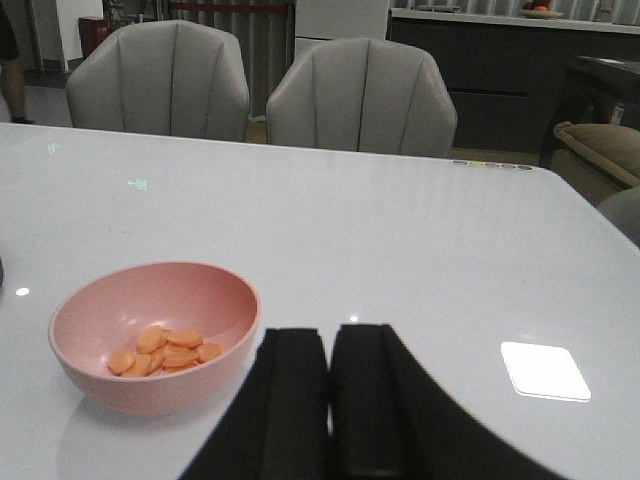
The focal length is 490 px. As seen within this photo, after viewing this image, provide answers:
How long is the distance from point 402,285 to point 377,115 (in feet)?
2.94

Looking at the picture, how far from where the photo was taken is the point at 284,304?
0.46 m

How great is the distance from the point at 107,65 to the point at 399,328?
120.0cm

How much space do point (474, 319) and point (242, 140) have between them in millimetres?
971

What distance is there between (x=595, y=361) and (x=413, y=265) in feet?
0.64

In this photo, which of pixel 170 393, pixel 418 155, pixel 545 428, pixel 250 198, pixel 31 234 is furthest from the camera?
pixel 418 155

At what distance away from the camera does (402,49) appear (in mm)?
1301

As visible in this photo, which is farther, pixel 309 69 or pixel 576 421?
pixel 309 69

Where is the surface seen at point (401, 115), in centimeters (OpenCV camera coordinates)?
(22.3, -29.8, 130.1)

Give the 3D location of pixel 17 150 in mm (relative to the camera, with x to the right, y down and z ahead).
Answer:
(-477, -124, 792)

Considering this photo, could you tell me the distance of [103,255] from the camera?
51.7 centimetres

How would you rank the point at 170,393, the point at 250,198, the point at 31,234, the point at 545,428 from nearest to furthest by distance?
the point at 170,393 → the point at 545,428 → the point at 31,234 → the point at 250,198

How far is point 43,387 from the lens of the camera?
346mm

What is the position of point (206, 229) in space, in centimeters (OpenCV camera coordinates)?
(-13.2, 0.1, 59.1)

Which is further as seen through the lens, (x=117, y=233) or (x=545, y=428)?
(x=117, y=233)

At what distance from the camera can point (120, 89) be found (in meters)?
1.35

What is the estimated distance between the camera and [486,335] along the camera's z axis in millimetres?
441

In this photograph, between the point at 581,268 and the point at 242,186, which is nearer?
the point at 581,268

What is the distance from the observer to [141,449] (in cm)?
30.7

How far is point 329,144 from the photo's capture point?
1.35m

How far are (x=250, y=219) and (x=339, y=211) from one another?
0.12 m

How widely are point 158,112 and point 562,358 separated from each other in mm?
1253

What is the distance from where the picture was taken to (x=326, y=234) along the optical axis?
60.3 centimetres
